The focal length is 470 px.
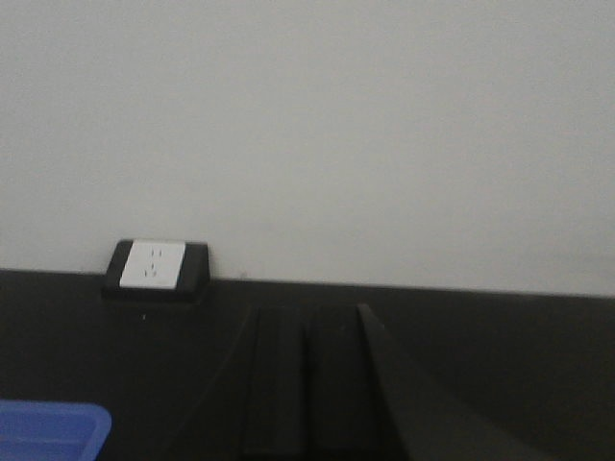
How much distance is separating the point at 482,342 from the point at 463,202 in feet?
0.72

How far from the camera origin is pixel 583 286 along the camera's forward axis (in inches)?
31.18

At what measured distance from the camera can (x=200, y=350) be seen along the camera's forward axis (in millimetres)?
634

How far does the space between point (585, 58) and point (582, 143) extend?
0.12 metres

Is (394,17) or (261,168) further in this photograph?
(261,168)

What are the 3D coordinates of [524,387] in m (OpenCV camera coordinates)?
(0.262, 0.208, 0.576)

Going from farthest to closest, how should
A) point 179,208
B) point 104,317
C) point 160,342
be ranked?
point 179,208 > point 104,317 > point 160,342

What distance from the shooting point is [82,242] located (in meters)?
0.82

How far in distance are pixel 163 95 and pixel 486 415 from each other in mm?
620

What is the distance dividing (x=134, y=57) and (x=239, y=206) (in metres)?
0.28

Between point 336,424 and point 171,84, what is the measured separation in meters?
0.72

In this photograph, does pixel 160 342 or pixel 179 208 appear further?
pixel 179 208

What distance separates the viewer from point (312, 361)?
0.10 m

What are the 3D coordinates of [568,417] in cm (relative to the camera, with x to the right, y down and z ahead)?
(29.0, 22.5, 53.0)

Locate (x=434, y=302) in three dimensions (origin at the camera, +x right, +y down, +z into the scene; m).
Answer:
(0.203, 0.138, 0.753)

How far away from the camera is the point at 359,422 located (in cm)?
8.1

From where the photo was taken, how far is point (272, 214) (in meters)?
0.79

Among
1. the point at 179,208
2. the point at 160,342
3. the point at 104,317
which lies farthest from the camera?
the point at 179,208

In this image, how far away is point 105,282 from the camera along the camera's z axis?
0.75 metres

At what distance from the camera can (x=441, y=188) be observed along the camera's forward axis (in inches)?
29.69

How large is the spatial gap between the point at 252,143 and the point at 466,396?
46.6 cm

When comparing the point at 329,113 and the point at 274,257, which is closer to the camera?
the point at 329,113

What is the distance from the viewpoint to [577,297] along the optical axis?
2.547 feet
